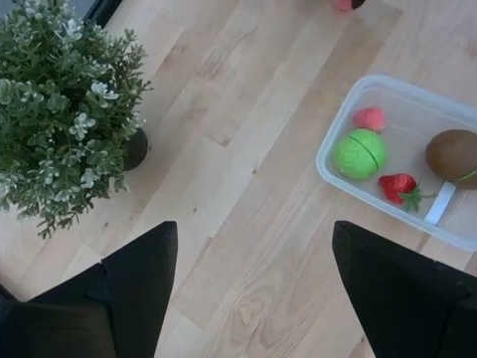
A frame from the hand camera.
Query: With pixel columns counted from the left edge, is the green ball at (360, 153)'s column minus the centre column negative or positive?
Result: positive
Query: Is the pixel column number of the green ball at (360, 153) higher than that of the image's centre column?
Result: yes
